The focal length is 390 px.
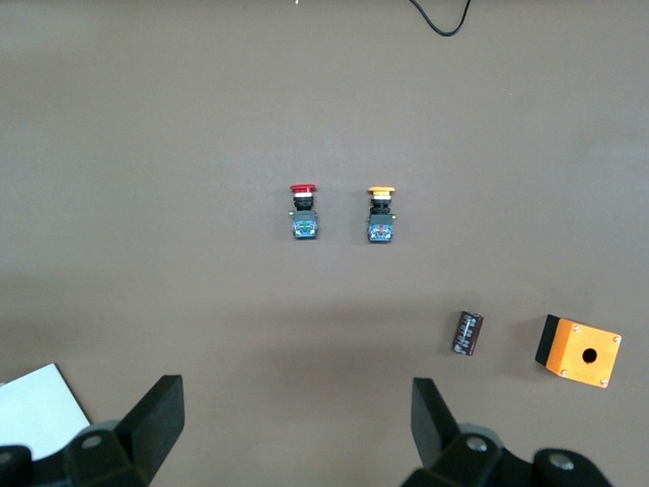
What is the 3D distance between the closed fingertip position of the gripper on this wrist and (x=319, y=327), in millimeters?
449

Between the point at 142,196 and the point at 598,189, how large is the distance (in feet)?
2.300

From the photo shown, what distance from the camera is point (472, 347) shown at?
0.577 meters

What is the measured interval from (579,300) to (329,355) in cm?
39.8

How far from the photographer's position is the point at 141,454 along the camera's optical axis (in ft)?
0.384

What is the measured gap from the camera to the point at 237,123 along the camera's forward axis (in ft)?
1.953

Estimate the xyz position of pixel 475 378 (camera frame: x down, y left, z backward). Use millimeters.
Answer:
(209, -231, -610)

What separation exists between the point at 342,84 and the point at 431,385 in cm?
54.1

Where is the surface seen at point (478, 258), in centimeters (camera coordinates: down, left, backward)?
(2.0, -23.2, -60.2)

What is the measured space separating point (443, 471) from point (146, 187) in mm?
609

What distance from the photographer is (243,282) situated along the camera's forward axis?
0.606 meters

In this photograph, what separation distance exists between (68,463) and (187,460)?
2.000 feet

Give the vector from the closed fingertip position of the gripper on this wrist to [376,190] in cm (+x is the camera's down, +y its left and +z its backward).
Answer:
(-14.0, -8.3, -41.1)

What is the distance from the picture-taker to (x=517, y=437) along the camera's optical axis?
61.3 centimetres

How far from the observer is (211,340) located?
23.98 inches

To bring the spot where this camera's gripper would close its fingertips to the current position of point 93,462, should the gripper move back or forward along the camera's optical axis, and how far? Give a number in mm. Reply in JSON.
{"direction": "back", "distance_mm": 64}

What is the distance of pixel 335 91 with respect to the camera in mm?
592

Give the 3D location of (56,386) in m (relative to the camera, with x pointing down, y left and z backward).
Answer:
(0.214, 0.412, -0.590)

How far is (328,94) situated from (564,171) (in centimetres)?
37.9

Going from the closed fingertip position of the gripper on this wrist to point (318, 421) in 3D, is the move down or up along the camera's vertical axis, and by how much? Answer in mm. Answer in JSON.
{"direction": "down", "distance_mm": 217}

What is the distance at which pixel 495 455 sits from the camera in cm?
10.1

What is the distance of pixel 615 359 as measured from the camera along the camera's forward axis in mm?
546
